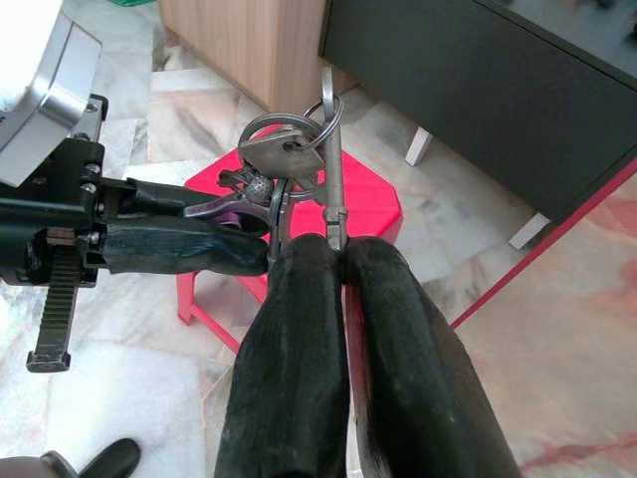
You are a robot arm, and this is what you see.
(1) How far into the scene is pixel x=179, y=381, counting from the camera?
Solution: roughly 809 mm
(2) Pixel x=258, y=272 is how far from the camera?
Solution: roughly 154 mm
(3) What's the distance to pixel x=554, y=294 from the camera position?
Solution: roughly 257 mm
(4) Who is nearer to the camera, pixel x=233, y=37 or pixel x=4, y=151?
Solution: pixel x=4, y=151
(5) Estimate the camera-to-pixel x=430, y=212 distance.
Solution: roughly 1112 mm
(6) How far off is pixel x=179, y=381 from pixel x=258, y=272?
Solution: roughly 760 mm
